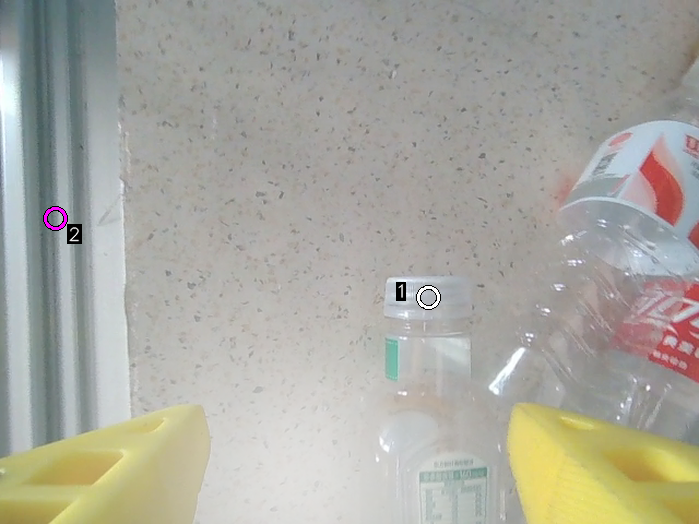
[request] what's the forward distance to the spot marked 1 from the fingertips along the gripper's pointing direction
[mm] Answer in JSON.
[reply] {"answer_mm": 93}
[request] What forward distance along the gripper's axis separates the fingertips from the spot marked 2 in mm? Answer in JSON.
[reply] {"answer_mm": 128}
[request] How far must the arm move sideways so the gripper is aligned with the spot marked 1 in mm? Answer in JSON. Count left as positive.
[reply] {"left_mm": -32}
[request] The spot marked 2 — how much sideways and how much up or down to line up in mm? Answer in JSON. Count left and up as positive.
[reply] {"left_mm": 147, "up_mm": 1}
